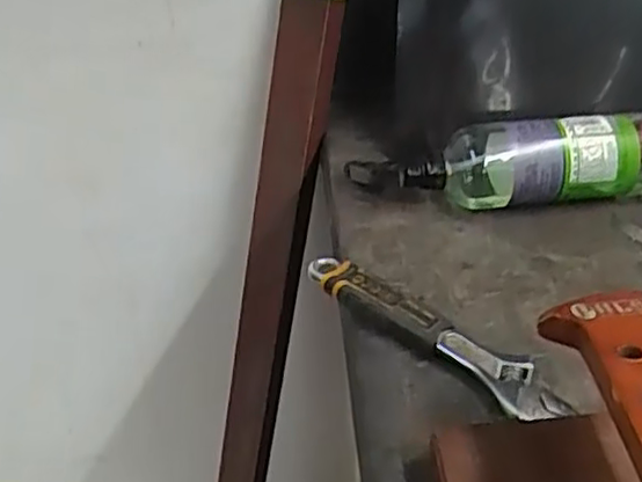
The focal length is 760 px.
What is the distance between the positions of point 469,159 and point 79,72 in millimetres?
332

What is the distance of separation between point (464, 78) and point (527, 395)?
12.84 inches

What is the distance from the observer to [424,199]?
59.9cm

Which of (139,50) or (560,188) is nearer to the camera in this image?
(560,188)

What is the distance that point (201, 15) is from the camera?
0.73 metres

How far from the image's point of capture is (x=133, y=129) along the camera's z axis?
2.392 ft

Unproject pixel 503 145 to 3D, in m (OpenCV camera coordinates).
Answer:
(0.140, -0.073, 0.580)

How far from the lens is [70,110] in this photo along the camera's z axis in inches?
27.99

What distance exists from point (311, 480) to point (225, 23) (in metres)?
0.70

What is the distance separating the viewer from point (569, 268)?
53.6cm

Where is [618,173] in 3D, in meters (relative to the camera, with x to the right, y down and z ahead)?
(0.226, -0.051, 0.568)

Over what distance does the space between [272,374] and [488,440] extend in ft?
1.50

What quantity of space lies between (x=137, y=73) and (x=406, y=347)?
35.0cm

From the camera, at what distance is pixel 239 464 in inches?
33.84

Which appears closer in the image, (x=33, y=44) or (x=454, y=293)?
(x=454, y=293)

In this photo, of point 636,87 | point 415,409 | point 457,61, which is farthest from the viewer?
point 636,87

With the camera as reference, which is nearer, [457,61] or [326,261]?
[326,261]

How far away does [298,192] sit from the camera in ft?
2.39

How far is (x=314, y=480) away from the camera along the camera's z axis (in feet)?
3.82

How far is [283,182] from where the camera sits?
0.73m

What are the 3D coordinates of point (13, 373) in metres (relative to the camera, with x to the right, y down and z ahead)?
(-0.402, 0.174, 1.024)

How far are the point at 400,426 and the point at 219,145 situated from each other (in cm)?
39.7

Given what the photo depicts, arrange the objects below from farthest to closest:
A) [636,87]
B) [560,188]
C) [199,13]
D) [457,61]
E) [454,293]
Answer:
[636,87] → [199,13] → [457,61] → [560,188] → [454,293]
